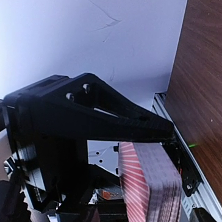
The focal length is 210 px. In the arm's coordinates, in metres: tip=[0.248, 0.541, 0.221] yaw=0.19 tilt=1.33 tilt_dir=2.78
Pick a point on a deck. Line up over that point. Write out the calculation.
Deck: at (150, 196)
Going straight down, the gripper lands at: (144, 219)
Gap right in the image ~ 0.012 m
Gap up in the image ~ 0.016 m
Image right, in the arm's axes = (cos(yaw), sin(yaw)) = (cos(0.19), sin(0.19)) = (0.982, 0.189)
Image up, in the arm's axes = (-sin(yaw), cos(yaw)) = (-0.189, 0.982)
Move = gap right * image right + gap up * image up = 0.012 * (0.982, 0.189) + 0.016 * (-0.189, 0.982) = (0.009, 0.018) m
Target = tip + move = (0.248, 0.541) + (0.009, 0.018) = (0.257, 0.559) m
Distance to move = sqrt(0.009**2 + 0.018**2) = 0.02012 m
Lined up to begin with (within 0.02 m)? 0.02012 >= 0.02, so no
